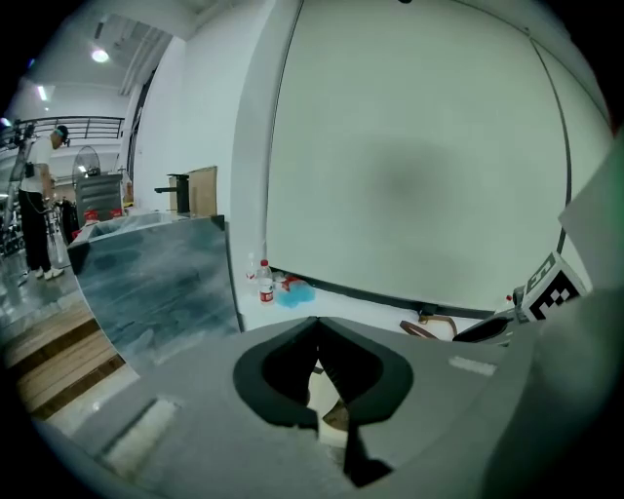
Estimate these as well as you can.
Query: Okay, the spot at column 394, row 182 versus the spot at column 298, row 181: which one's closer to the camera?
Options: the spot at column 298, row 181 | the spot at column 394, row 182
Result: the spot at column 394, row 182
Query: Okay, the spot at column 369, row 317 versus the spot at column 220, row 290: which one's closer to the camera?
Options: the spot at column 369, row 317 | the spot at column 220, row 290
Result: the spot at column 220, row 290
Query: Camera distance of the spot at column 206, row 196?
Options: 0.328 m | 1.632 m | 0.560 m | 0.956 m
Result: 0.560 m
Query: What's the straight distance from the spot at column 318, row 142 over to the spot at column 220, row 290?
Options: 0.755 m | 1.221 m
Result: 0.755 m
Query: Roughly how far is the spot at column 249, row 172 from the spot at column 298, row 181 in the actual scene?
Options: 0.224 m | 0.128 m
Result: 0.224 m
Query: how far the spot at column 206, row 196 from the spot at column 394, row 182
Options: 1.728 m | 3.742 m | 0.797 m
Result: 0.797 m
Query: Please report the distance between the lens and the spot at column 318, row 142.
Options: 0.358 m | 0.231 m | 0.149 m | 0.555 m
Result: 0.555 m
